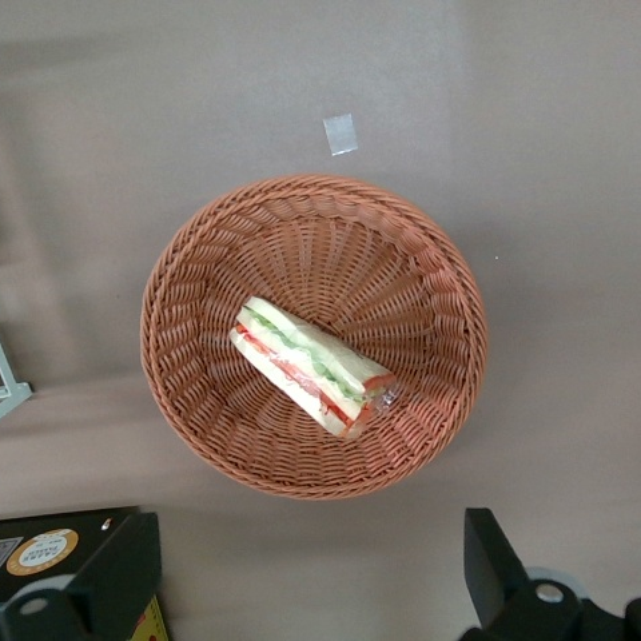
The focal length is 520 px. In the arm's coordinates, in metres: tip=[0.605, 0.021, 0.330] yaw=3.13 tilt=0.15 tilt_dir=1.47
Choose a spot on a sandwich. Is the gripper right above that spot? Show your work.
Sandwich: at (314, 367)
Going straight down, the gripper lands at: (335, 277)
Error right in the image: about -0.014 m
Error up in the image: about -0.052 m
Image right, in the arm's axes = (cos(yaw), sin(yaw)) = (cos(3.13), sin(3.13)) = (-1.000, 0.012)
Image up, in the arm's axes = (-sin(yaw), cos(yaw)) = (-0.012, -1.000)
Move = error right * image right + error up * image up = -0.014 * (-1.000, 0.012) + (-0.052) * (-0.012, -1.000) = (0.015, 0.052) m
Target = tip + move = (0.605, 0.021) + (0.015, 0.052) = (0.620, 0.073) m
Length of the move = sqrt(0.015^2 + 0.052^2) = 0.054 m
Lined up (within 0.02 m)? 0.054 >= 0.02, so no
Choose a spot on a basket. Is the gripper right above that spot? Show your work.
Basket: at (196, 399)
Going straight down, the gripper lands at: (335, 277)
Error right in the image: about -0.131 m
Error up in the image: about -0.110 m
Image right, in the arm's axes = (cos(yaw), sin(yaw)) = (cos(3.13), sin(3.13)) = (-1.000, 0.012)
Image up, in the arm's axes = (-sin(yaw), cos(yaw)) = (-0.012, -1.000)
Move = error right * image right + error up * image up = -0.131 * (-1.000, 0.012) + (-0.110) * (-0.012, -1.000) = (0.132, 0.108) m
Target = tip + move = (0.605, 0.021) + (0.132, 0.108) = (0.737, 0.129) m
Length of the move = sqrt(0.132^2 + 0.108^2) = 0.171 m
Lined up (within 0.02 m)? 0.171 >= 0.02, so no
